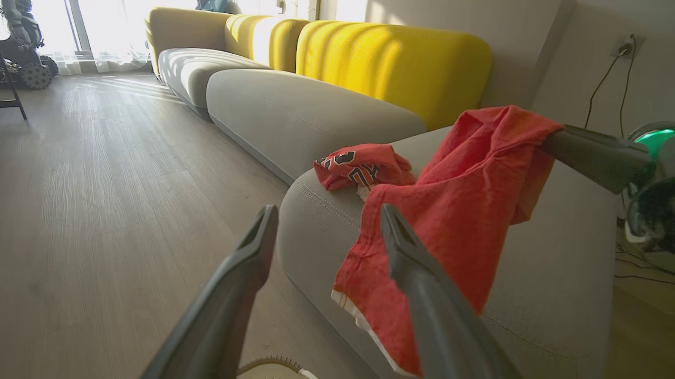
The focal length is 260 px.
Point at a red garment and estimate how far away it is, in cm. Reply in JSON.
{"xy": [366, 165], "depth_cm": 42.5}
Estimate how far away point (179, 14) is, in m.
2.226
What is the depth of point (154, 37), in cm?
222.2
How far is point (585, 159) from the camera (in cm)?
15.7
